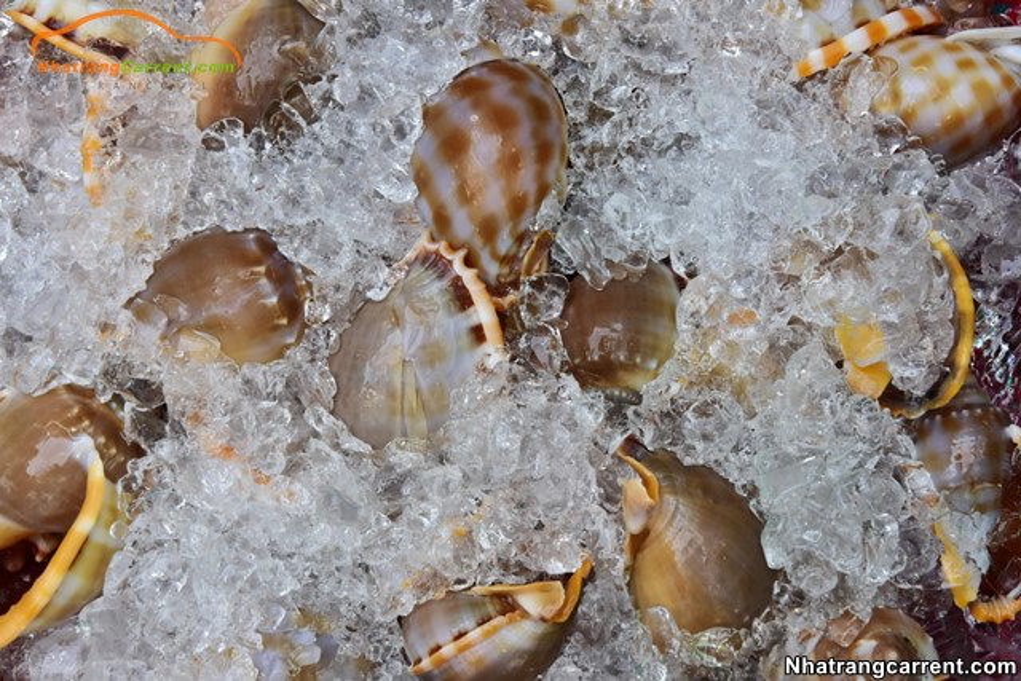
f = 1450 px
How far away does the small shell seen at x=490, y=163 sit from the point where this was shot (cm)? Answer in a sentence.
From the lens, the small shell seen at x=490, y=163 is about 42.1 cm away.

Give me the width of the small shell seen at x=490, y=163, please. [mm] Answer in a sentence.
Side to side, the width of the small shell seen at x=490, y=163 is about 44 mm.

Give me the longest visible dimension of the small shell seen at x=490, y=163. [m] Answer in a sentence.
Measured end to end, the small shell seen at x=490, y=163 is approximately 0.065 m.

